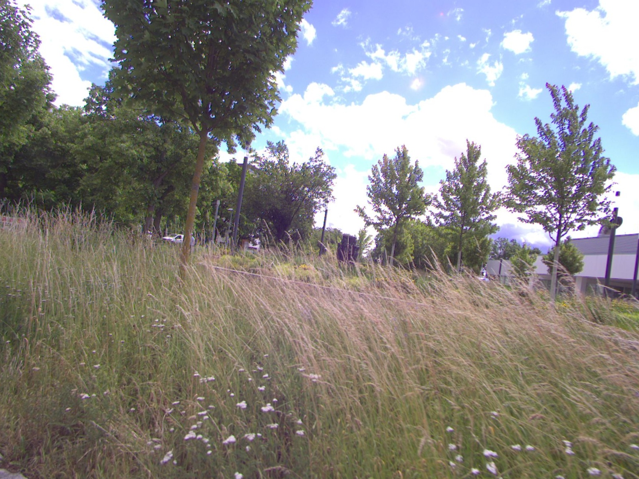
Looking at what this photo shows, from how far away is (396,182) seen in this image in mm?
18264

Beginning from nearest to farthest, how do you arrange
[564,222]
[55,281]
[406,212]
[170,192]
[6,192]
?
[55,281]
[564,222]
[406,212]
[170,192]
[6,192]

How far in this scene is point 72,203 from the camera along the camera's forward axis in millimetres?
27175

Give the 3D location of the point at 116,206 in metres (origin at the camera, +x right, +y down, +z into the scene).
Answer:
(-15.97, -2.44, 31.38)

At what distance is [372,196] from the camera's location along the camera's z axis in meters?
18.8

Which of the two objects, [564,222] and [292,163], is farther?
[292,163]

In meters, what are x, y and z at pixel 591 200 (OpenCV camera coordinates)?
(8.01, -1.11, 11.48)

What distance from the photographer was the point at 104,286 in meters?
5.18

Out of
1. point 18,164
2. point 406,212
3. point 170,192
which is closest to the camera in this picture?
point 406,212

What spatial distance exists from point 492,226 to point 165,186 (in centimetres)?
1690

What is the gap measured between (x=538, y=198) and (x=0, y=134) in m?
14.4

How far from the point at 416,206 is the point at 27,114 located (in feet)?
46.9

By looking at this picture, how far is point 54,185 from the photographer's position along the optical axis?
26.2 metres

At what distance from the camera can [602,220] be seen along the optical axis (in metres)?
10.2

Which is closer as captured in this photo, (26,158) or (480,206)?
(480,206)

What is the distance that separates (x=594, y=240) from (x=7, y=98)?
6336cm

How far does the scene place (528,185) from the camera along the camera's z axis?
1104 centimetres

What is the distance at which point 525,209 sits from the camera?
12345mm

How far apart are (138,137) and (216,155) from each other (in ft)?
15.9

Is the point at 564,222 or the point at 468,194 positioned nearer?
the point at 564,222

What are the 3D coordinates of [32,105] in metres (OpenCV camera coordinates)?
(-7.72, -3.48, 10.86)

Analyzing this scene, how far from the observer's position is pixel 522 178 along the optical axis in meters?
11.5

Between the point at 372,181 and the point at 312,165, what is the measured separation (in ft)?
63.6
